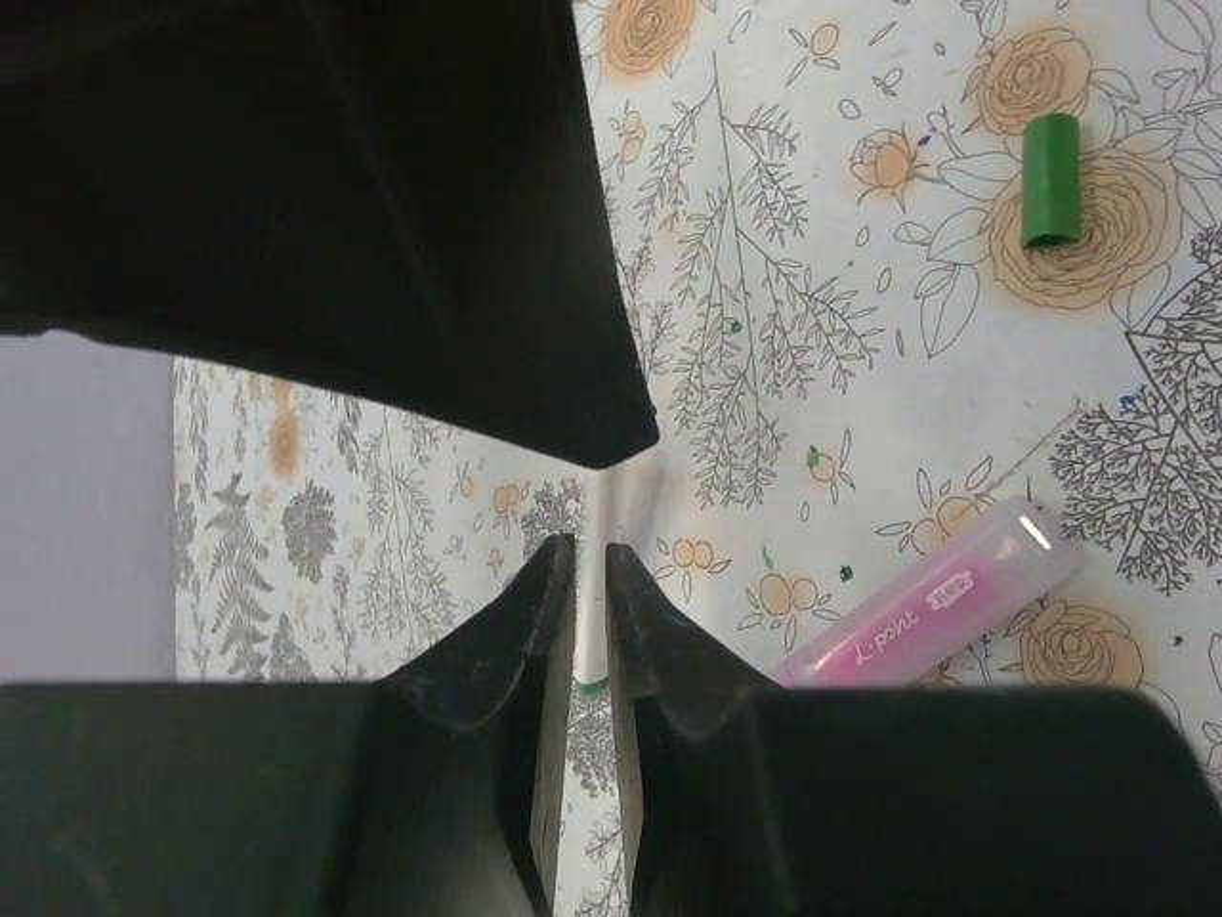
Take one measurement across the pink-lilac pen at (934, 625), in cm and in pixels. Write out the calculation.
Actual span ≈ 2.3 cm
Edges: (899, 577), (954, 653)
Span in the image = √((954 − 899)² + (653 − 577)²) = 94 px
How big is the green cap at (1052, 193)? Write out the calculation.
Actual span ≈ 3.1 cm
Edges: (1052, 115), (1052, 245)
Span in the image = 245 − 115 = 130 px
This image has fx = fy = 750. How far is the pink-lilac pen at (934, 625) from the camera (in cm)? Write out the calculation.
Distance = focal length × actual span / span in the image = 750 × 2.3 / 94 = 18.4 cm
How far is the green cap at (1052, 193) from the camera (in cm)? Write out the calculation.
Distance = focal length × actual span / span in the image = 750 × 3.1 / 130 = 17.9 cm
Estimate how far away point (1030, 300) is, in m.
0.191
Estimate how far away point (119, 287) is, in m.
0.077
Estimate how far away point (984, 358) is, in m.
0.198
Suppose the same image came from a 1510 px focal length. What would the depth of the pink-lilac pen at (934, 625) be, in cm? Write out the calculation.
Distance = focal length × actual span / span in the image = 1510 × 2.3 / 94 = 36.9 cm
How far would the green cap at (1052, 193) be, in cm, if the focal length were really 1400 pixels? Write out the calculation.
Distance = focal length × actual span / span in the image = 1400 × 3.1 / 130 = 33.4 cm
